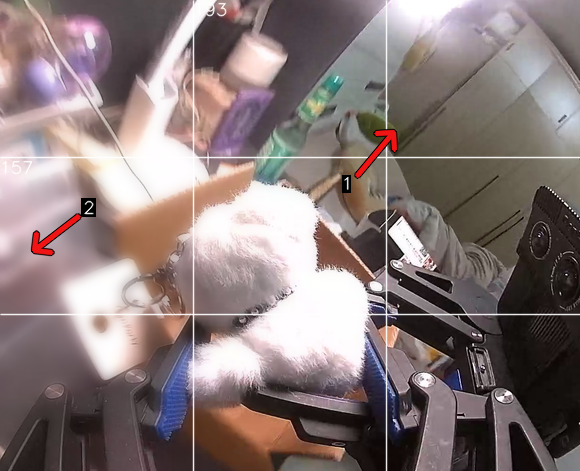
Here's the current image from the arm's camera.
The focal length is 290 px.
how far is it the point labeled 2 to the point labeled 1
1.897m
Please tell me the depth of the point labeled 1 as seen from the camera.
1.714m
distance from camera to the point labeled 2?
0.191m
